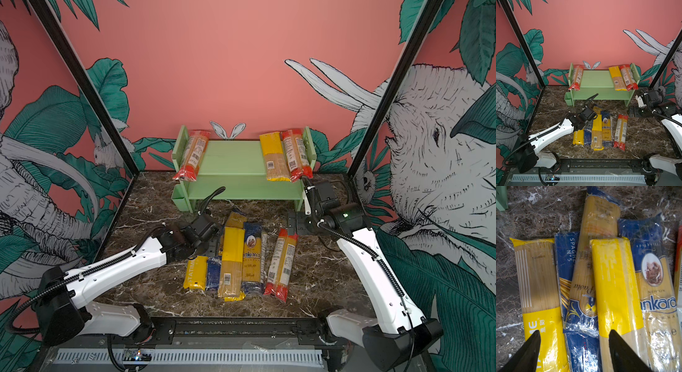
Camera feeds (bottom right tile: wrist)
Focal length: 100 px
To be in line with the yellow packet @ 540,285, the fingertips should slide 6.4 centimetres left.
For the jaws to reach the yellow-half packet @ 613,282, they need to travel 6.3 centimetres right, 0.7 centimetres up and 7.8 centimetres forward.
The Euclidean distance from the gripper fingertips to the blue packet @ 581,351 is 12.7 centimetres.
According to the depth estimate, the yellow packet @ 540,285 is 20.9 centimetres from the camera.
